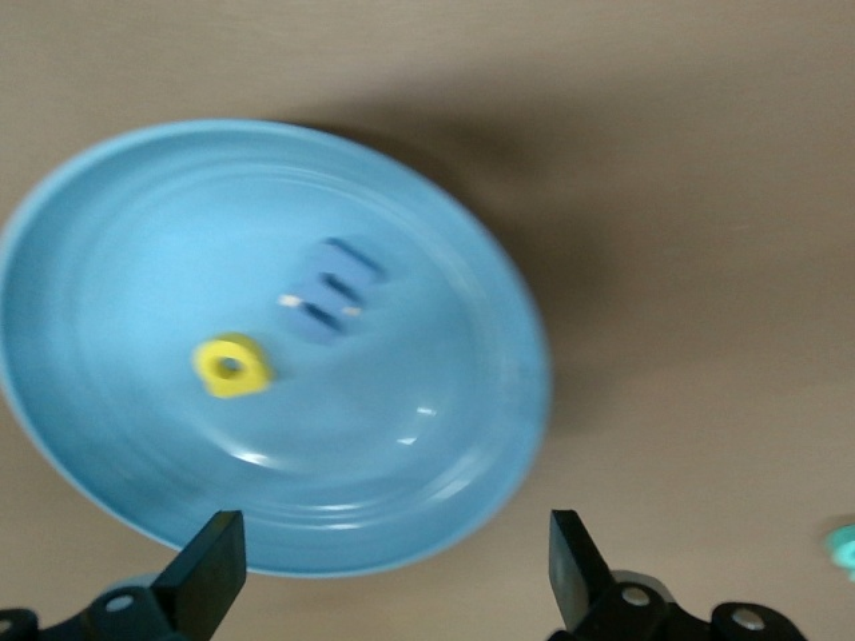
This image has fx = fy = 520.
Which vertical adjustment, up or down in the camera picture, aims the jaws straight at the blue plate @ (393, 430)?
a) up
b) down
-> a
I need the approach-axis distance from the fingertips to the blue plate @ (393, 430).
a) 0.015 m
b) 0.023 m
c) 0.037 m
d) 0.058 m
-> d
